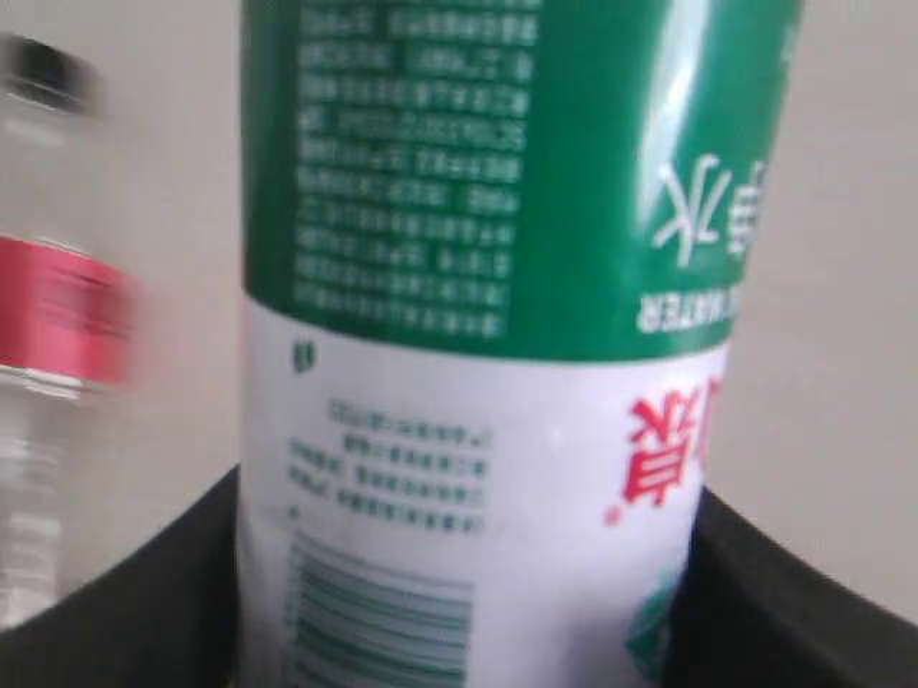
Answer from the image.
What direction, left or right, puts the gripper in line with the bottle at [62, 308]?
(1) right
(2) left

(2) left

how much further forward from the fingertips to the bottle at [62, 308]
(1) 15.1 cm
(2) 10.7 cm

(1) 15.1 cm

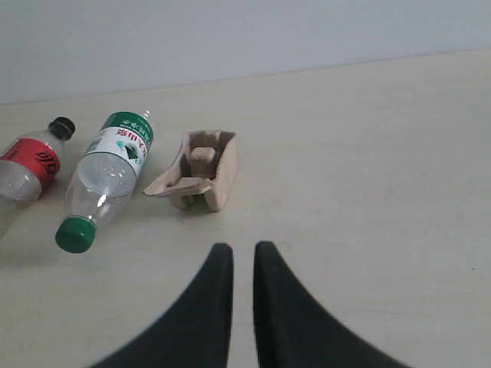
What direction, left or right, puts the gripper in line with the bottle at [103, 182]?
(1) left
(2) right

(1) left

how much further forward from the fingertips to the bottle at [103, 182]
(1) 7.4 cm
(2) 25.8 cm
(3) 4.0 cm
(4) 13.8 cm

(2) 25.8 cm

